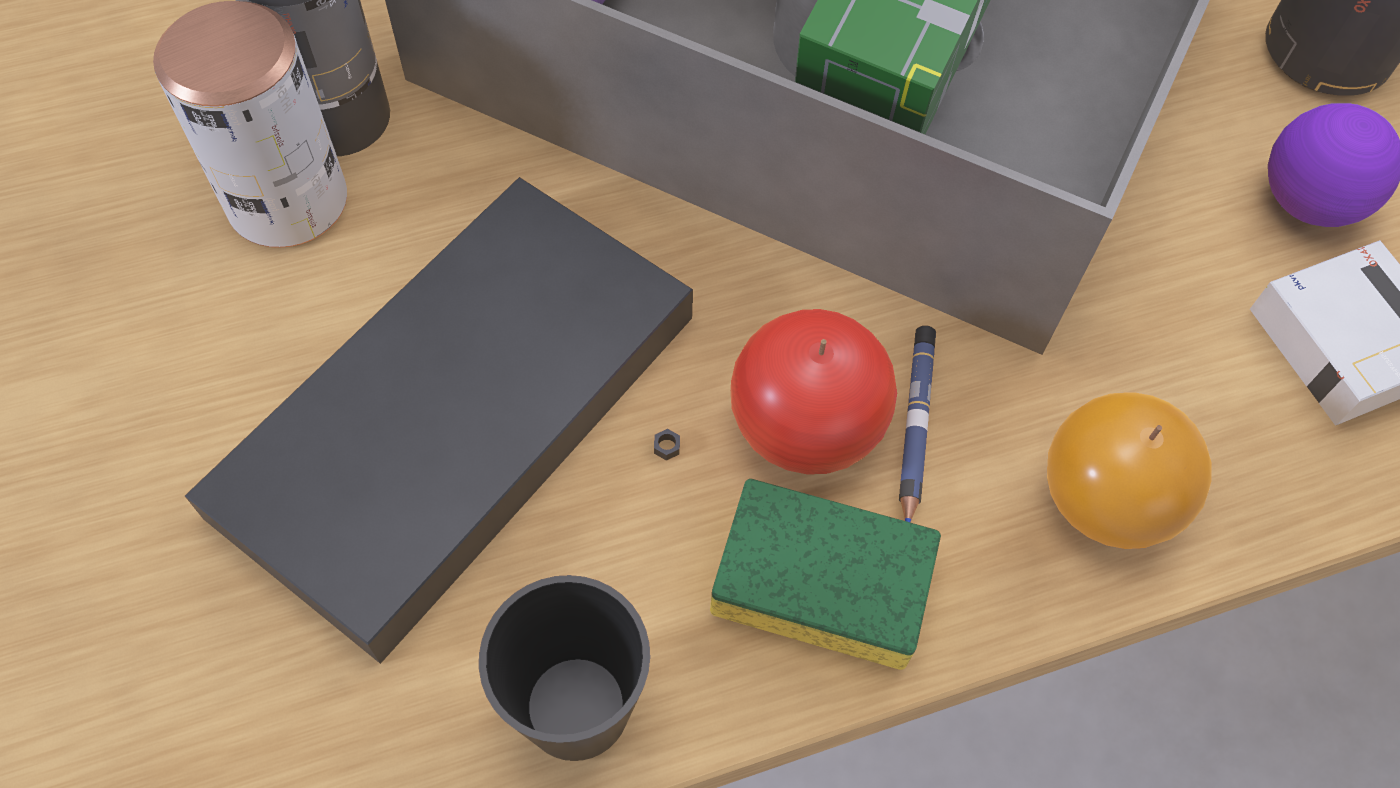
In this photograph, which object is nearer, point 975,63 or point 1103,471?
point 1103,471

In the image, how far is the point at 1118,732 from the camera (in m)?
1.247

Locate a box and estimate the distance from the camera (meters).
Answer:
(1340, 329), 0.654 meters

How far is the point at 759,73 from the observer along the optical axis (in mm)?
606

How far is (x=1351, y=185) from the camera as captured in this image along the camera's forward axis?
2.196 ft

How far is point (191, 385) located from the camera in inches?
25.74

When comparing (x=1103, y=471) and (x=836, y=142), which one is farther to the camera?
(x=836, y=142)

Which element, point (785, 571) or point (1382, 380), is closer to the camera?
point (785, 571)

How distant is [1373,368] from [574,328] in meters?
0.403

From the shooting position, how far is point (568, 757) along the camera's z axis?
21.77 inches

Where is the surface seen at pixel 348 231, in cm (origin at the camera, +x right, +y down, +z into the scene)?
(-19.3, -8.9, 70.2)

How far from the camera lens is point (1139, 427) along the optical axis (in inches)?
22.77

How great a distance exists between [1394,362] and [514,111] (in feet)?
1.595

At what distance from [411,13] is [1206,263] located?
459 mm

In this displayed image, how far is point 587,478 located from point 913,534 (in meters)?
0.162

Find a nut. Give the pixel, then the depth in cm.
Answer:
(666, 436), 64.2 cm

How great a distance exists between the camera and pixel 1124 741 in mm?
1243

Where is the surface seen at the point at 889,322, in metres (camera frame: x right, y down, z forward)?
(0.101, -0.038, 0.682)

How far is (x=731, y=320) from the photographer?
0.681 m
